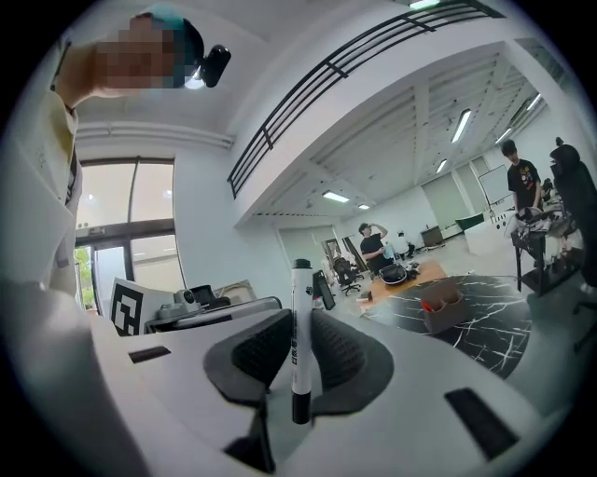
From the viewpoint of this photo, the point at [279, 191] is 9 feet away.
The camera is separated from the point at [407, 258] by 15 feet.
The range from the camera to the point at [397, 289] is 4 feet.
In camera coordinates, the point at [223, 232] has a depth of 8 feet.
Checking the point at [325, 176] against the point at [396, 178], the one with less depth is the point at [325, 176].
